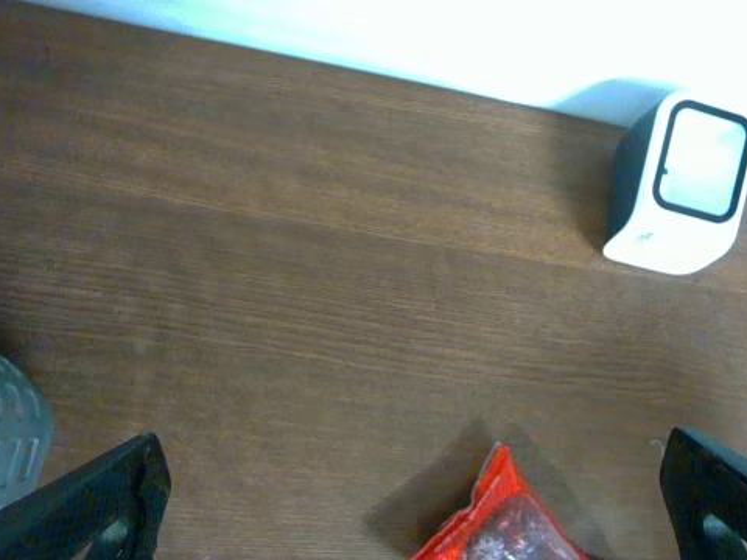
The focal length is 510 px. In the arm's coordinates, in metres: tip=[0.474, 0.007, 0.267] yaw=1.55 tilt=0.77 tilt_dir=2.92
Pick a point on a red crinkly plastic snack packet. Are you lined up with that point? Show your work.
Red crinkly plastic snack packet: pixel (505, 529)
Going straight down, the gripper lands at: (342, 443)
Error right in the picture ≈ 0.106 m
Error up in the picture ≈ -0.053 m
Picture right, in the arm's axes = (cos(yaw), sin(yaw)) = (cos(1.55), sin(1.55)) = (0.021, 1.000)
Picture up, in the arm's axes = (-sin(yaw), cos(yaw)) = (-1.000, 0.021)
Move = error right × picture right + error up × picture up = 0.106 × (0.021, 1.000) + (-0.053) × (-1.000, 0.021) = (0.055, 0.105) m
Goal = tip + move = (0.474, 0.007) + (0.055, 0.105) = (0.529, 0.112) m
Length of the move = √(0.055² + 0.105²) = 0.119 m
Lined up (within 0.02 m)? 0.119 ≥ 0.02, so no
